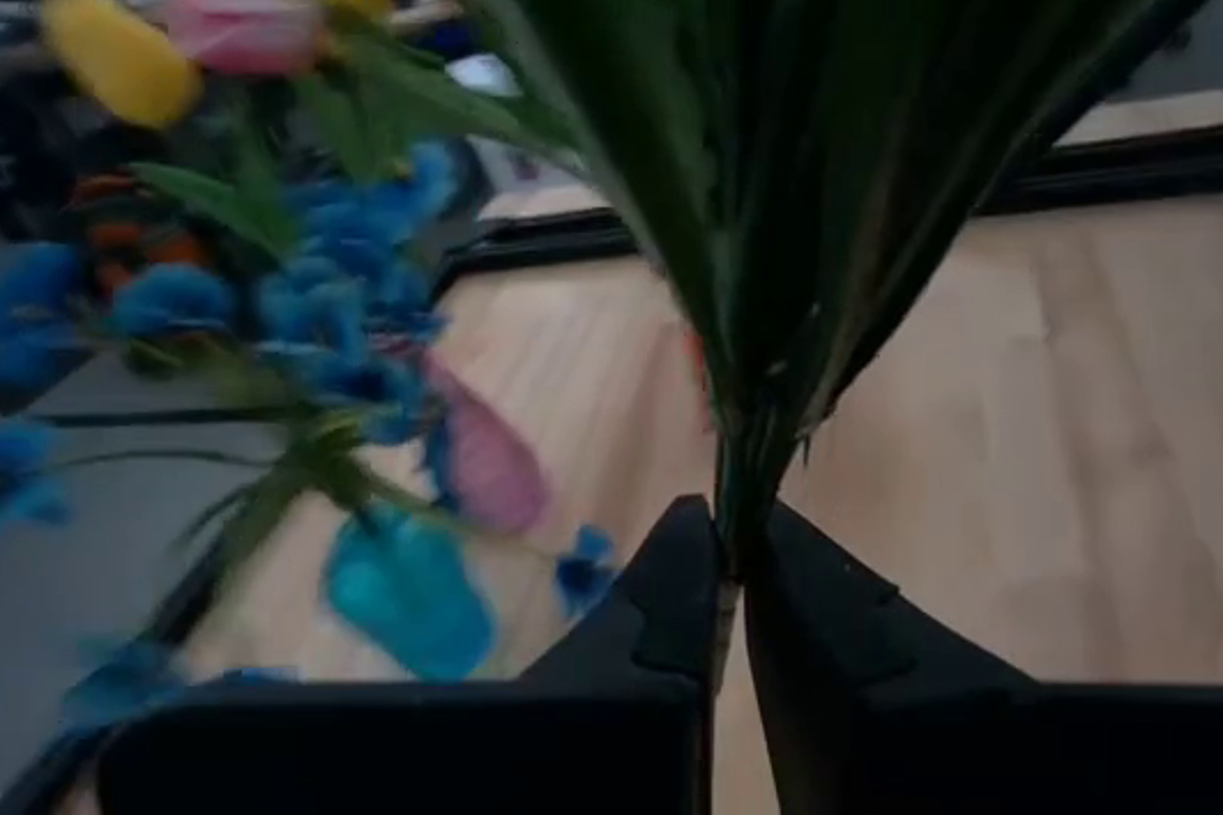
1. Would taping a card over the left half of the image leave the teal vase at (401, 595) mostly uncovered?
No.
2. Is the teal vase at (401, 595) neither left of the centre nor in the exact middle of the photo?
No.
